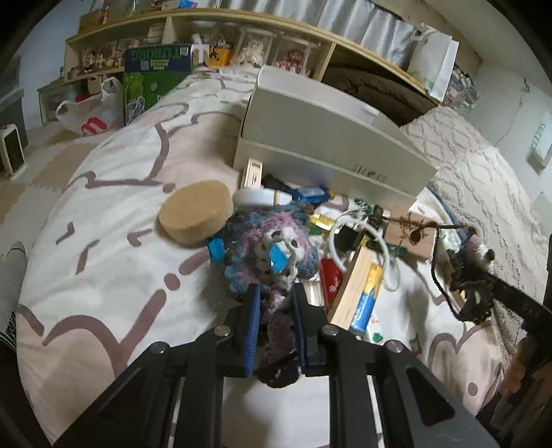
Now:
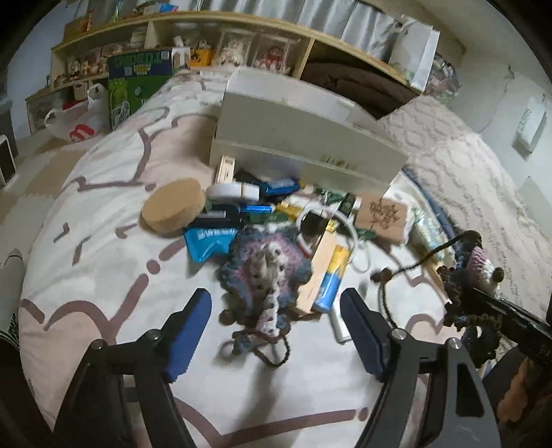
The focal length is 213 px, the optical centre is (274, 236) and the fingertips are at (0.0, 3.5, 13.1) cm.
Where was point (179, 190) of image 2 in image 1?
[204, 194]
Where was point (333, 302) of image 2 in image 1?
[367, 324]
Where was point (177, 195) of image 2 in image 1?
[203, 200]
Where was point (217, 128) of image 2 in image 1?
[244, 127]
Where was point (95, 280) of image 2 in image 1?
[102, 294]
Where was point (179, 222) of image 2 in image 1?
[205, 230]
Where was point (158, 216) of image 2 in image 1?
[179, 223]
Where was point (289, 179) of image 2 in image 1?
[318, 187]
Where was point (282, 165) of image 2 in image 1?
[311, 172]
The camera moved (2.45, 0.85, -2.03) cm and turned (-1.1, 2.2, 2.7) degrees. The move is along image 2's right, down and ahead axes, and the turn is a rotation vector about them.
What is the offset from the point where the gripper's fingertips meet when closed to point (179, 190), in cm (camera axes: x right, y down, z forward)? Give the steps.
In image 1: (204, 194)
Lens distortion: too large to triangulate
Depth ~ 19.5 cm
Right of the camera ~ -9.6 cm
Down from the camera ~ -4.6 cm
Offset = (right, down, depth) - fingertips = (-9.6, -4.6, 19.5) - (0.0, 3.5, 13.1) = (-9.6, -8.1, 6.4) cm
Would the fingertips close on that exact spot? no
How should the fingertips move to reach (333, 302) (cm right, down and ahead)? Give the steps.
In image 1: (367, 324)
Lens distortion: too large to triangulate
Depth ~ 18.9 cm
Right of the camera ~ 5.6 cm
Down from the camera ~ 6.3 cm
Offset = (right, down, depth) - fingertips = (5.6, 6.3, 18.9) - (0.0, 3.5, 13.1) = (5.6, 2.8, 5.8) cm
Would the fingertips close on that exact spot? no
